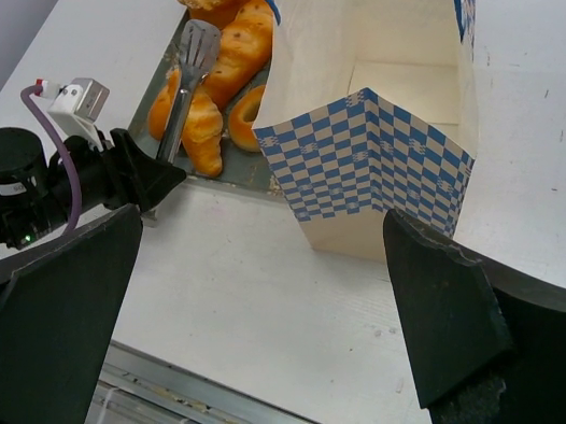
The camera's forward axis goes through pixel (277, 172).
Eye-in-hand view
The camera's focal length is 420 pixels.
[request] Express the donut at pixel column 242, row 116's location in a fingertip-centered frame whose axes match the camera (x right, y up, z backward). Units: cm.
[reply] (-4.0, 9.0, -41.0)
